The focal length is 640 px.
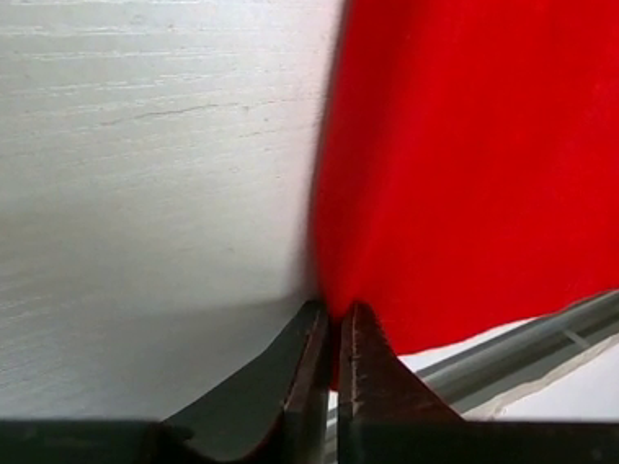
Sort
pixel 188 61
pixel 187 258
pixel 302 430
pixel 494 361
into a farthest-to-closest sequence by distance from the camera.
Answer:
pixel 494 361 > pixel 187 258 > pixel 188 61 > pixel 302 430

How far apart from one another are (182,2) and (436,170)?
66 mm

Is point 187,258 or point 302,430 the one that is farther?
point 187,258

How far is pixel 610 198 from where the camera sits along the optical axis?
0.615ft

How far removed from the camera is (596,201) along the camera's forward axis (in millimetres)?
185

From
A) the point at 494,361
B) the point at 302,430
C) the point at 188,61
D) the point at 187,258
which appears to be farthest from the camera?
the point at 494,361

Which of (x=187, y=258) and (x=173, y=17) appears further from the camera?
(x=187, y=258)

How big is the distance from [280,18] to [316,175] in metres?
0.03

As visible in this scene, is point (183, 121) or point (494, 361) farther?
point (494, 361)

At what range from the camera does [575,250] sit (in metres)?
0.20

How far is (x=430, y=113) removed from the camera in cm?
12.6

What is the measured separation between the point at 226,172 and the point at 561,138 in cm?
8.9

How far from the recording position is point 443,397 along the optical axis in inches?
8.26

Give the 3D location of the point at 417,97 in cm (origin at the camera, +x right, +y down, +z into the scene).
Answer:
(2.0, -2.5, 11.9)

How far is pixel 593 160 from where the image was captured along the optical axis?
17.1 cm

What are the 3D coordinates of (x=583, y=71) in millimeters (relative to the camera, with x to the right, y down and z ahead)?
(65, -38, 148)

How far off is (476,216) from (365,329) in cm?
5.1

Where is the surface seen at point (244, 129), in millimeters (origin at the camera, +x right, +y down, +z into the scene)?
(-11, -18, 113)

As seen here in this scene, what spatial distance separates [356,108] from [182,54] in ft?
0.11

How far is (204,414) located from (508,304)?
0.13 m

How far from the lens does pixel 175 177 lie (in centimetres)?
11.1

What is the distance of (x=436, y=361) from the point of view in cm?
20.3

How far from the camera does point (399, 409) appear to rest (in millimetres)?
83
